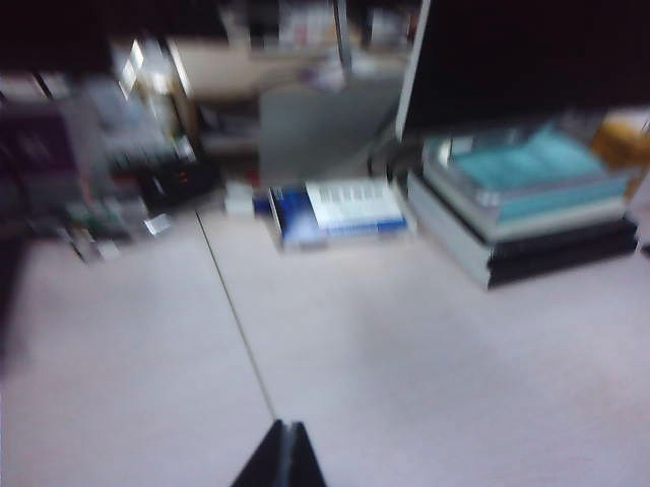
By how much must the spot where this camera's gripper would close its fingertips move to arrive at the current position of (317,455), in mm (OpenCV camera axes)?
(-5, 152, 321)

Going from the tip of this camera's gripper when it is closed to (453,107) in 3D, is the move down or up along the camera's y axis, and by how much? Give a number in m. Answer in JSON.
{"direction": "up", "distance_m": 0.193}

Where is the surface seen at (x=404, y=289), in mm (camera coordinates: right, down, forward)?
(91, 58, 592)

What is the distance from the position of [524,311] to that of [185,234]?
45.6 centimetres

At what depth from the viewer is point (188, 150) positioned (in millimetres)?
680

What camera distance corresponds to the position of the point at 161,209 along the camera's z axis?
63.2cm

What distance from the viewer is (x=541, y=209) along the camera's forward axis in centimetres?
62.5

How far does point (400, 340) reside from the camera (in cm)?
52.7

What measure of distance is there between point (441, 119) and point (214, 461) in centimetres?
41.7

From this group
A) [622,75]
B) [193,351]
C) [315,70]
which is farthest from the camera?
[315,70]

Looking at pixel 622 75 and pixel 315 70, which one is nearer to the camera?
pixel 622 75

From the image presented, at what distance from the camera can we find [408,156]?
751mm

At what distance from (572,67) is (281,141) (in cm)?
38.4

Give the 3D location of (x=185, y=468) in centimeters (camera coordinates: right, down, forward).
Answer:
(-12.6, 19.0, 39.3)

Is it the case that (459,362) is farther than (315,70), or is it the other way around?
(315,70)

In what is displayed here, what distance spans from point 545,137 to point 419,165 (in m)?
0.218

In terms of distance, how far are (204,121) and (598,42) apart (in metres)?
0.522

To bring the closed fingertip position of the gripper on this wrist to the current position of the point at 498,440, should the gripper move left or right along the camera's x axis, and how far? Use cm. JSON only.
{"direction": "right", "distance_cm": 16.7}

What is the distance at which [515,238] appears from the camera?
2.027 ft

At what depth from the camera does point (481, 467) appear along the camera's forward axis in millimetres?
423

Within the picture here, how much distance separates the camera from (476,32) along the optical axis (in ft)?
1.543

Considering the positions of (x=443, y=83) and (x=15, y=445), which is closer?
(x=15, y=445)

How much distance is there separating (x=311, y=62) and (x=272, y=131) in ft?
0.613

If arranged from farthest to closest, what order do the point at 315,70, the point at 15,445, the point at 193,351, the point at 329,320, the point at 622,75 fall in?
the point at 315,70 → the point at 622,75 → the point at 329,320 → the point at 193,351 → the point at 15,445

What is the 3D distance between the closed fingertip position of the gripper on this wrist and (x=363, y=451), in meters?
0.361

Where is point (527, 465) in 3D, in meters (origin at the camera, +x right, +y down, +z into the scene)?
(0.179, 0.204, 0.429)

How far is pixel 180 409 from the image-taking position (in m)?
0.433
